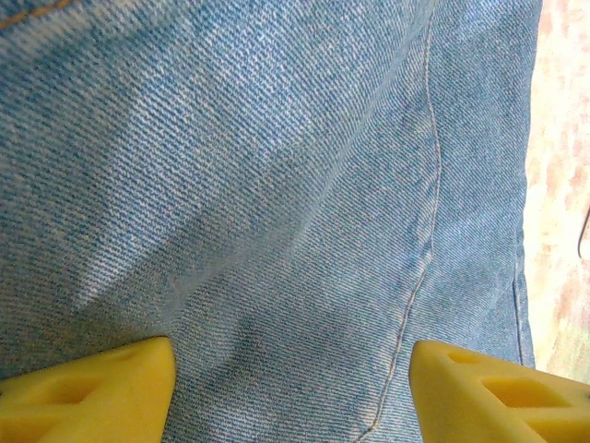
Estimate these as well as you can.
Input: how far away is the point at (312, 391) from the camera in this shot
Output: 12.9 centimeters
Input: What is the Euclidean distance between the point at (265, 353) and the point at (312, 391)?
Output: 2.4 centimeters
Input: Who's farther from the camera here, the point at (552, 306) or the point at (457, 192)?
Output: The point at (552, 306)
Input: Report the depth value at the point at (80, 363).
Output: 7.5 centimeters
